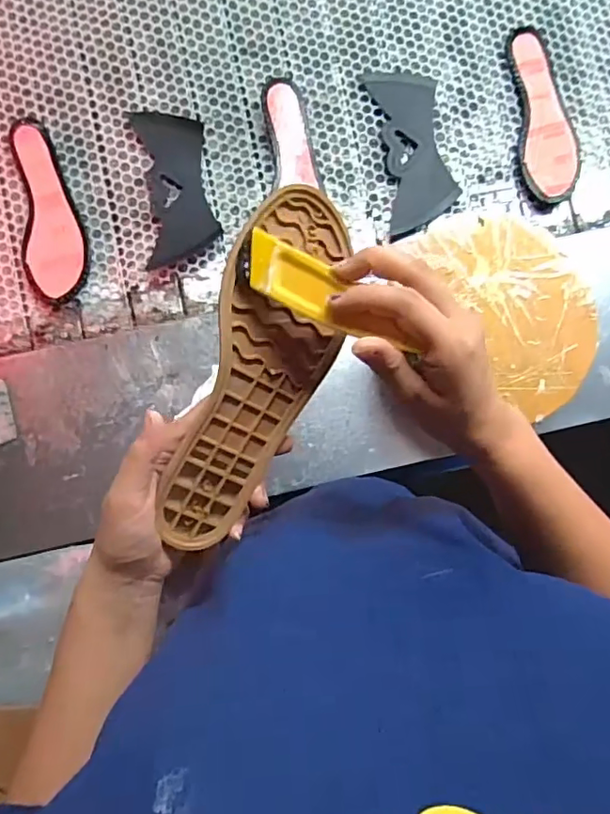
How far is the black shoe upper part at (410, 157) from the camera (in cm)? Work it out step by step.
Endpoints: (381, 72), (411, 234)
True size ≈ 21.5 cm
Size in pixels = √((411 − 381)² + (234 − 72)²) = 165 px
Focal length ≈ 540 px
Distance from the camera = focal length × true size ÷ size in pixels = 540 × 21.5 ÷ 165 = 70.4 cm
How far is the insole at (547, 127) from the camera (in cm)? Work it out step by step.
Endpoints: (533, 28), (554, 205)
True size ≈ 23.6 cm
Size in pixels = √((554 − 533)² + (205 − 28)²) = 178 px
Distance from the camera = focal length × true size ÷ size in pixels = 540 × 23.6 ÷ 178 = 71.6 cm
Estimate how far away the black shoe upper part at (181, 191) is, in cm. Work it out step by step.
Endpoints: (154, 112), (173, 267)
True size ≈ 20.2 cm
Size in pixels = √((173 − 154)² + (267 − 112)²) = 156 px
Distance from the camera = focal length × true size ÷ size in pixels = 540 × 20.2 ÷ 156 = 69.9 cm
